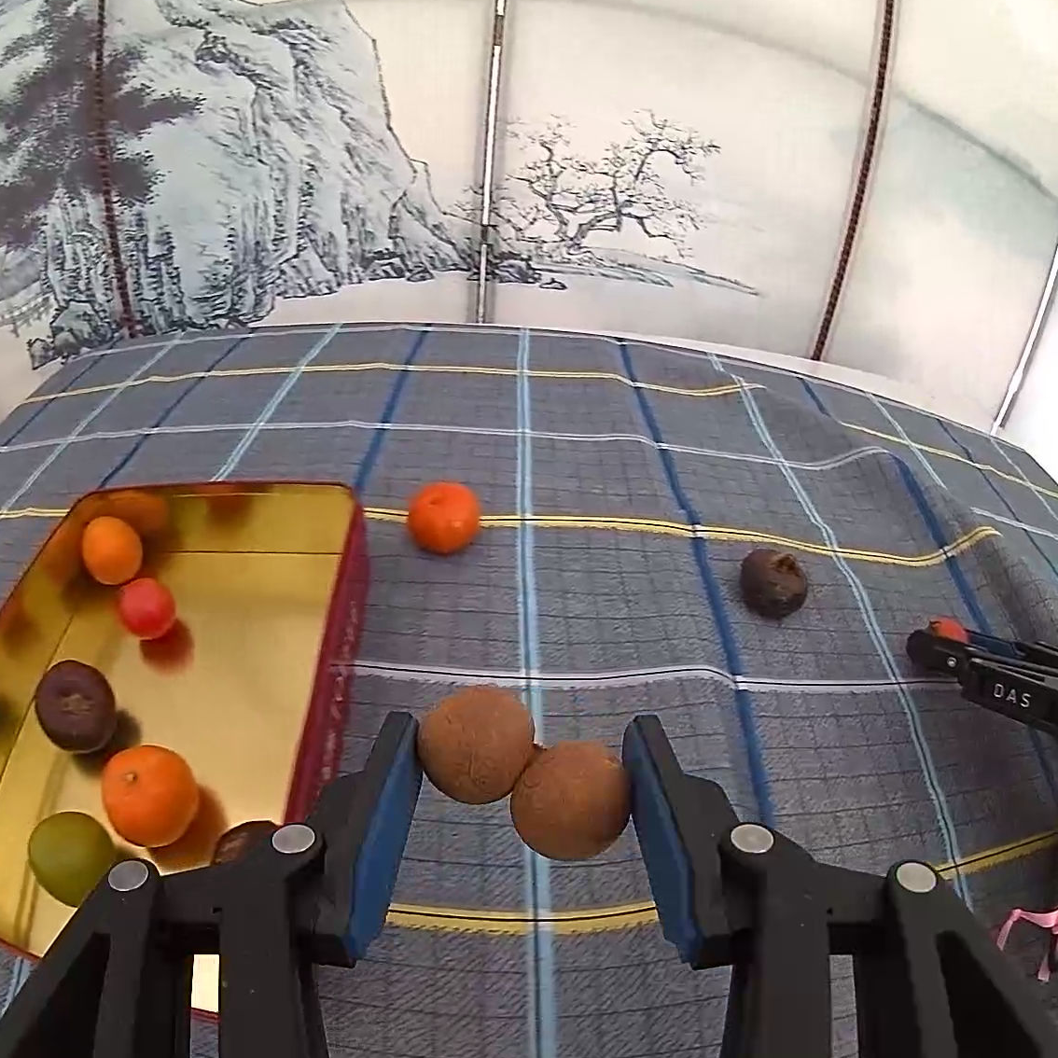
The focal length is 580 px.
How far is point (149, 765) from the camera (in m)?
0.17
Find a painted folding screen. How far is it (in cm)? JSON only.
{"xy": [435, 136], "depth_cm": 52.3}
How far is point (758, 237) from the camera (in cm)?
61.5
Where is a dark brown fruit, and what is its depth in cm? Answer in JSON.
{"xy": [774, 584], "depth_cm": 28.3}
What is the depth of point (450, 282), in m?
0.66
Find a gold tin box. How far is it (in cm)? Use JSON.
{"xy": [248, 621], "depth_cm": 26.4}
